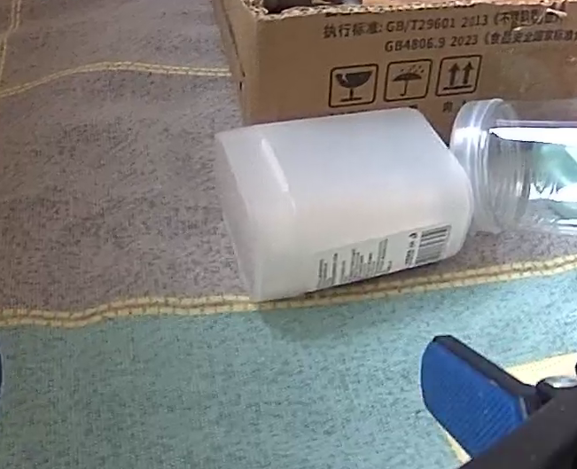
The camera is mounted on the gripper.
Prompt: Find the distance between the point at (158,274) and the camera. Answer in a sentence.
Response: It's roughly 24.6 cm from the lens.

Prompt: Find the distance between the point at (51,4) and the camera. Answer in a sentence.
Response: It's roughly 39.9 cm from the lens.

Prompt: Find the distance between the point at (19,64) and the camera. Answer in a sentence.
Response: It's roughly 34.4 cm from the lens.

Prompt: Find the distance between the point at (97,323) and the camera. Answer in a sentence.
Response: It's roughly 22.8 cm from the lens.

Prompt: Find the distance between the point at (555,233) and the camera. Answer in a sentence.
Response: It's roughly 27.1 cm from the lens.

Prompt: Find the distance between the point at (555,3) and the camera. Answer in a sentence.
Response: It's roughly 25.5 cm from the lens.

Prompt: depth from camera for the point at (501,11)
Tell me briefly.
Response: About 25.2 cm.

